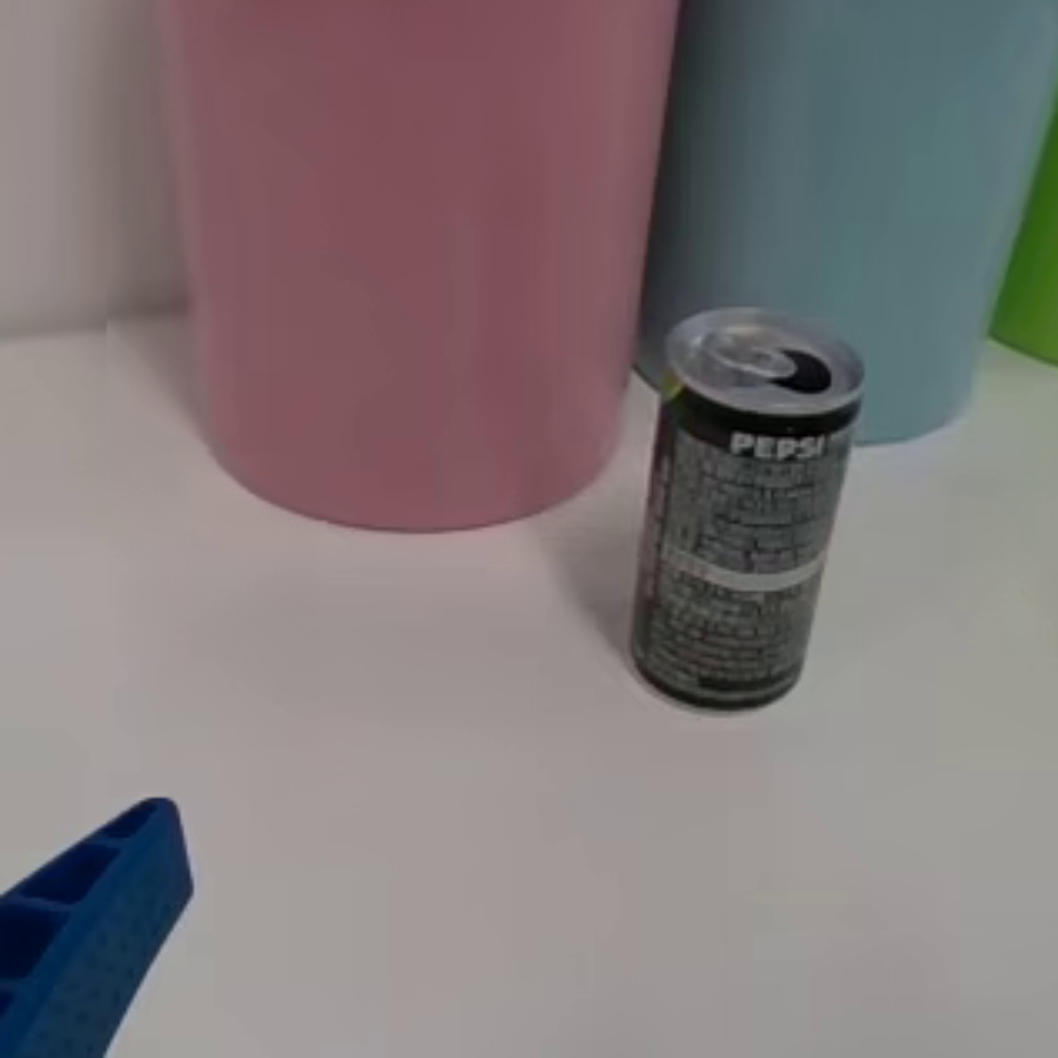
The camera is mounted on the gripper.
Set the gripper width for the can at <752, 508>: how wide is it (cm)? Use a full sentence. The can at <752, 508> is roughly 4.9 cm across.
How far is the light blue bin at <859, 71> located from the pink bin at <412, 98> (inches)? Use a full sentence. The real-world distance between the light blue bin at <859, 71> and the pink bin at <412, 98> is approximately 6.0 in.
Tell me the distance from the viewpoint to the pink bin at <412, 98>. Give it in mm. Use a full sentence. The pink bin at <412, 98> sits 352 mm from the camera.
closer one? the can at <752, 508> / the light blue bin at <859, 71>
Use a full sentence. Comparing how far the can at <752, 508> and the light blue bin at <859, 71> are from the camera, the nearer is the can.
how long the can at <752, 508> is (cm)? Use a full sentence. End to end, the can at <752, 508> spans about 11.0 cm.
